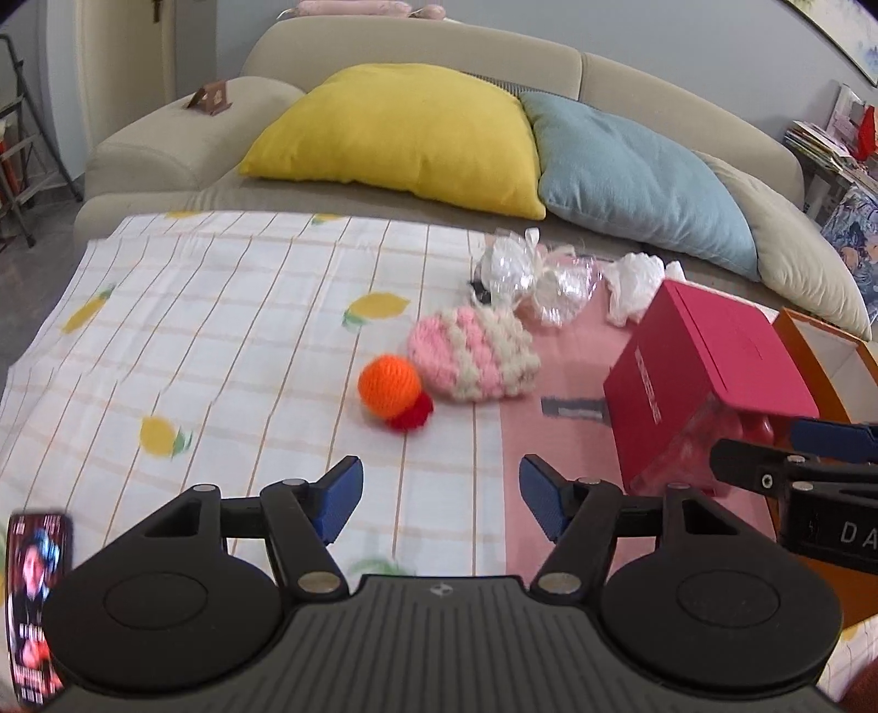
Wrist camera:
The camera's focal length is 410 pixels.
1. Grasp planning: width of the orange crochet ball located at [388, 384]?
Probably around 4.2 centimetres.
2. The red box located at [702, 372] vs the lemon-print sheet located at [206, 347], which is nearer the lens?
Closer: the red box
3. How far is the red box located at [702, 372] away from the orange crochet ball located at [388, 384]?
My estimate is 19.9 centimetres.
